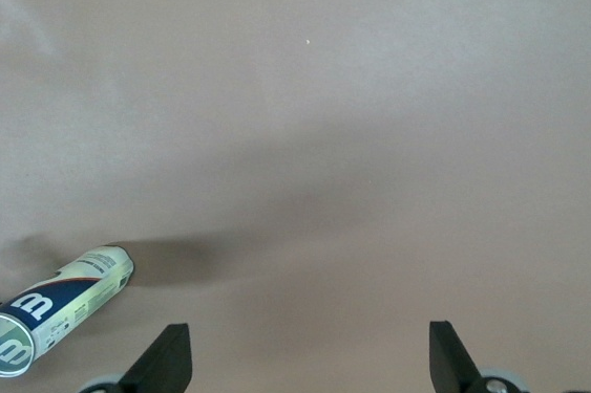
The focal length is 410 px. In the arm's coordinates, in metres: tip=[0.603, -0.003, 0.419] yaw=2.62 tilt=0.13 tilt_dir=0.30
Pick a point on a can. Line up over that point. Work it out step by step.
Can: at (37, 319)
Spot straight below the gripper: (352, 161)
Error right in the image ~ -0.340 m
Error up in the image ~ -0.143 m
Image right, in the arm's axes = (cos(yaw), sin(yaw)) = (cos(2.62), sin(2.62)) = (-0.867, 0.498)
Image up, in the arm's axes = (-sin(yaw), cos(yaw)) = (-0.498, -0.867)
Move = error right * image right + error up * image up = -0.340 * (-0.867, 0.498) + (-0.143) * (-0.498, -0.867) = (0.366, -0.045) m
Goal = tip + move = (0.603, -0.003) + (0.366, -0.045) = (0.969, -0.048) m
Length of the move = sqrt(0.366**2 + (-0.045)**2) = 0.369 m
Already lined up (within 0.02 m)? 0.369 >= 0.02, so no
